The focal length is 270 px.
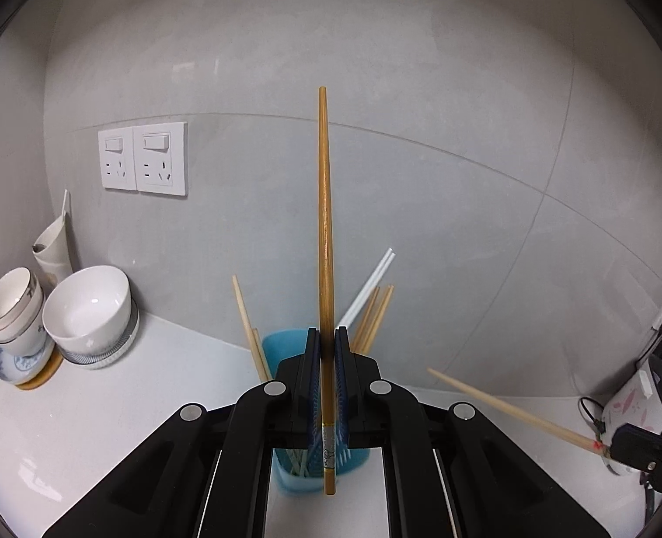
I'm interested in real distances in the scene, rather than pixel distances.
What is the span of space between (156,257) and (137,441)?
10.45 inches

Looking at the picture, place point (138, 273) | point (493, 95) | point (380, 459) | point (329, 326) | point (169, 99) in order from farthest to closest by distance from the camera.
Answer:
point (138, 273)
point (380, 459)
point (169, 99)
point (493, 95)
point (329, 326)

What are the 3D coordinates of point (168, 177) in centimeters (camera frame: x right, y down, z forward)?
(-18.7, -10.8, 25.7)

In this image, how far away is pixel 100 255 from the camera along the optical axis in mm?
354

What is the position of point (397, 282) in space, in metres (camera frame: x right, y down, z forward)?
(0.073, 0.015, 0.287)

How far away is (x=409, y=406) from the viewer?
7.0 centimetres

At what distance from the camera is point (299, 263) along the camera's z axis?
29.5 centimetres

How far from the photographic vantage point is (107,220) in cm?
30.9

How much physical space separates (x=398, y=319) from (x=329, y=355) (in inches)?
8.26

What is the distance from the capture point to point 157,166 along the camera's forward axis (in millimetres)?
250

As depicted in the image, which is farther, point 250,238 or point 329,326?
point 250,238

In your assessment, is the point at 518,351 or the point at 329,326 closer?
the point at 329,326

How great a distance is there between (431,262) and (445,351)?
144 millimetres

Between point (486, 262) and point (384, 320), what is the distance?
0.139m

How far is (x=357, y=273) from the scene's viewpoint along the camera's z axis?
0.288m

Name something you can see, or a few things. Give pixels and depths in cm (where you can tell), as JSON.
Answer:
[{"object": "wall sockets", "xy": [143, 162], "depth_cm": 24.8}, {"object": "blue utensil holder", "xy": [284, 350], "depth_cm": 28.9}, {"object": "dark wooden chopstick", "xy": [324, 232]}]

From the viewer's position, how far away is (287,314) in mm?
340

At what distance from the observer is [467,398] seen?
0.392m
